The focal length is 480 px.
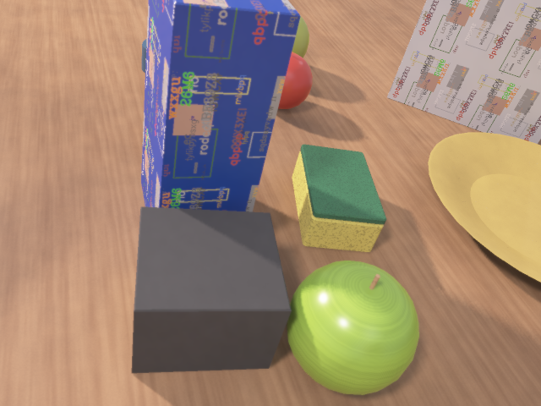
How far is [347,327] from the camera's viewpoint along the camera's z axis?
25.1 centimetres

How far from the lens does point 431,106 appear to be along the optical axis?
595 millimetres

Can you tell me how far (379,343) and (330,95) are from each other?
0.390 metres

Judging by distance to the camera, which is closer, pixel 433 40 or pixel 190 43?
pixel 190 43

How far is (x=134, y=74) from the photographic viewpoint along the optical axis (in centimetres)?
52.3

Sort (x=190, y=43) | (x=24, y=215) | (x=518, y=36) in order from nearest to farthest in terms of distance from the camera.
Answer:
(x=190, y=43)
(x=24, y=215)
(x=518, y=36)

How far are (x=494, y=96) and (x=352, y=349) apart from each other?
43.2cm

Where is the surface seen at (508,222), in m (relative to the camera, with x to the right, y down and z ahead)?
(0.224, 0.019, 0.453)

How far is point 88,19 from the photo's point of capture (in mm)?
601

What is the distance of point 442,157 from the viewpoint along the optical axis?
489 mm

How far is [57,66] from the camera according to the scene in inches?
19.82

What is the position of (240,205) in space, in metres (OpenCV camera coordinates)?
(-0.020, 0.002, 0.323)

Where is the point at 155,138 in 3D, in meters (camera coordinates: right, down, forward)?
(-0.071, -0.040, 0.300)

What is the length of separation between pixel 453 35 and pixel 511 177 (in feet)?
0.558

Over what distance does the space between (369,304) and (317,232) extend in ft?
0.382

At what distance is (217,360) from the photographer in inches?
10.95

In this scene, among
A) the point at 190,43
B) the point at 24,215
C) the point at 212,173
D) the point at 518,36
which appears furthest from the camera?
the point at 518,36

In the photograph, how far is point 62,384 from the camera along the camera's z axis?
262 millimetres

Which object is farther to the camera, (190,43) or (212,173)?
(212,173)

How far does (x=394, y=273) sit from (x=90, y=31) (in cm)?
45.2

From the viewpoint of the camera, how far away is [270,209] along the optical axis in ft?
1.326

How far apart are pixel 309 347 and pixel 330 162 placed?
0.610 feet
